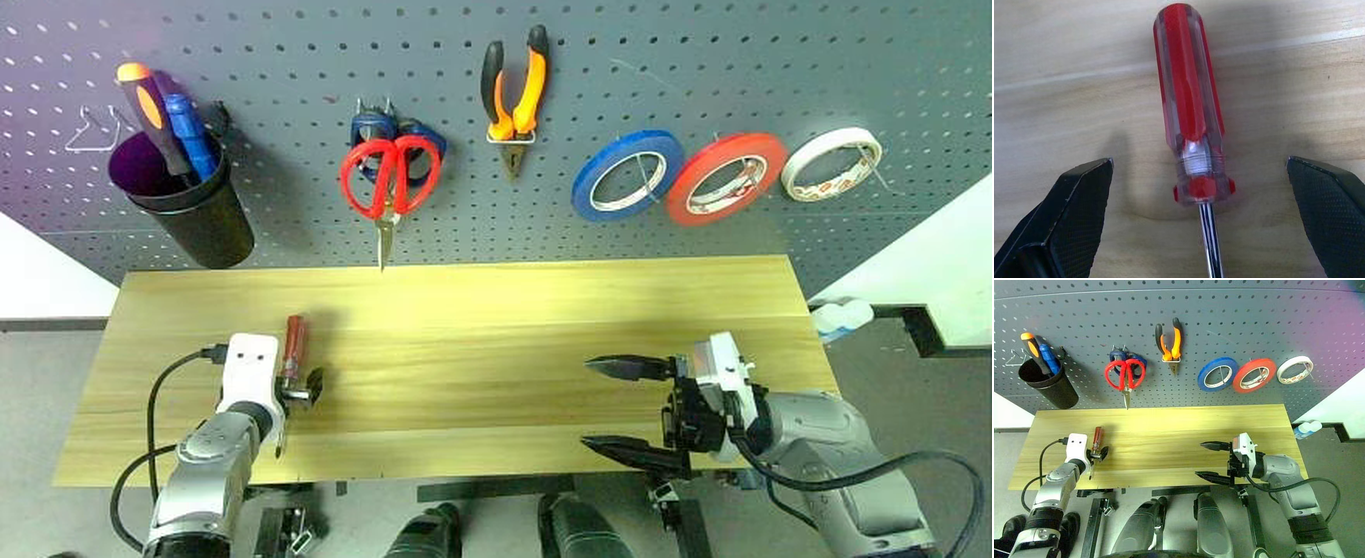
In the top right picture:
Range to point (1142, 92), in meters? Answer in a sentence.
The camera sees point (1142, 92) at a depth of 0.130 m.
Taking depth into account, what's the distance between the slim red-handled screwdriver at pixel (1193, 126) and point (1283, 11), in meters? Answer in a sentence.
The Euclidean distance from the slim red-handled screwdriver at pixel (1193, 126) to point (1283, 11) measures 0.086 m.
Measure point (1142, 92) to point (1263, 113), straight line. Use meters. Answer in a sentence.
The Euclidean distance from point (1142, 92) to point (1263, 113) measures 0.060 m.
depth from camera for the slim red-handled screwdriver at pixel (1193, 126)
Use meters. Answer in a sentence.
From the viewpoint of this photo, the slim red-handled screwdriver at pixel (1193, 126) is 0.098 m away.
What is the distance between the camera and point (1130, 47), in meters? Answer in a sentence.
Seen from the camera, point (1130, 47) lies at a depth of 0.140 m.
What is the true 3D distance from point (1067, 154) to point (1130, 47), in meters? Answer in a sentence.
Measured point to point, point (1067, 154) and point (1130, 47) are 0.067 m apart.
